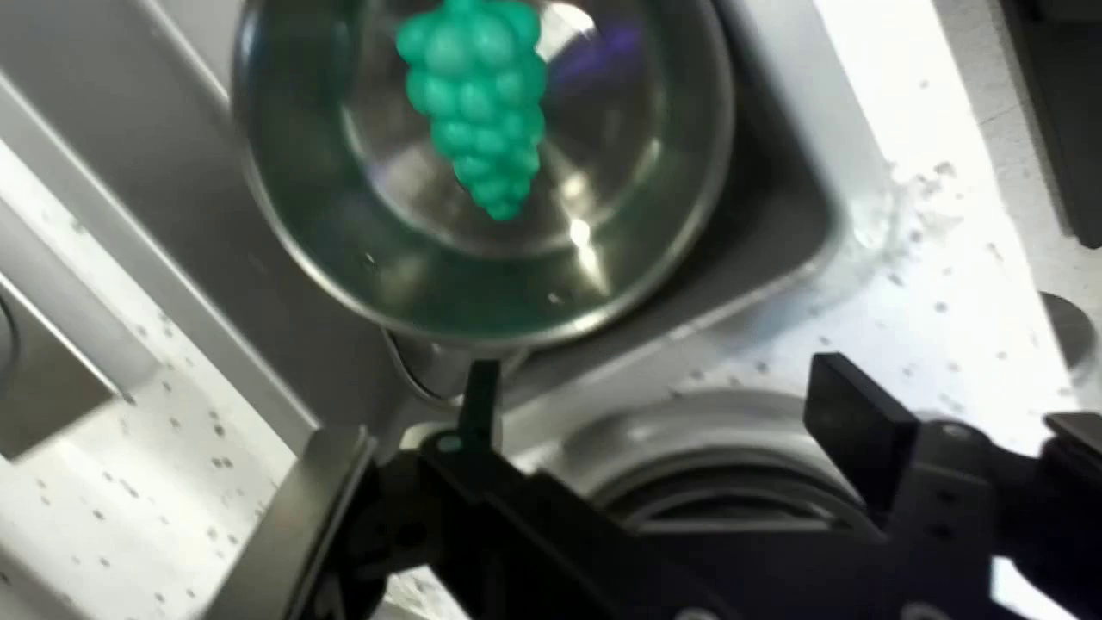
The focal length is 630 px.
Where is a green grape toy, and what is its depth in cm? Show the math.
Pixel: (476, 83)
Opposite edges: (417, 110), (541, 110)
Span in pixels = 541 - 417 = 124 px
Actual span ≈ 3.3 cm
Depth = focal length × actual span / span in pixels = 630 × 3.3 / 124 = 16.8 cm
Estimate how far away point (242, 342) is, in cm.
19.5
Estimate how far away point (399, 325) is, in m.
0.188
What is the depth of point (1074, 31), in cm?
63.7
